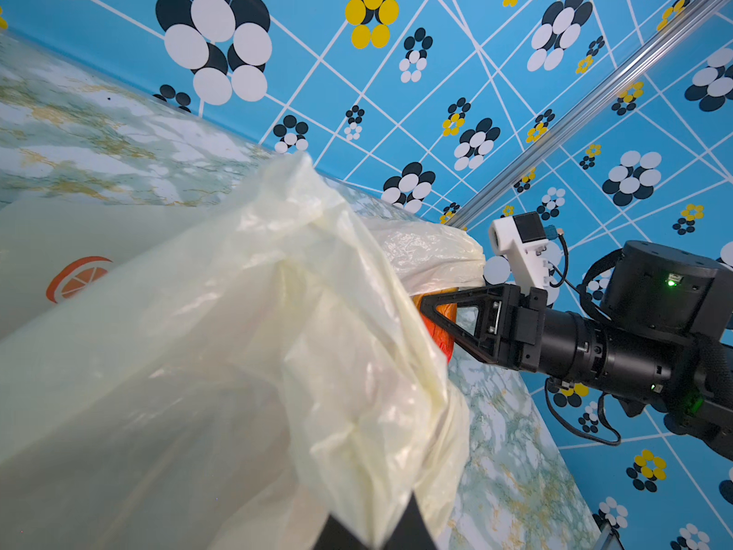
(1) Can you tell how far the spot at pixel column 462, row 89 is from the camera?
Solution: about 61.1 centimeters
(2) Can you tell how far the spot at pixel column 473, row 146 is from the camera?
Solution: about 74.3 centimeters
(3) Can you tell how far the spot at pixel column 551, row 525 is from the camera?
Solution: about 51.3 centimeters
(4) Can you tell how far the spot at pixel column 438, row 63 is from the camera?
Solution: about 55.5 centimeters
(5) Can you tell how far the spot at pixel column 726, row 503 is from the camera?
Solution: about 52.8 centimeters
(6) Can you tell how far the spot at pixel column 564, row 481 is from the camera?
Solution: about 61.3 centimeters
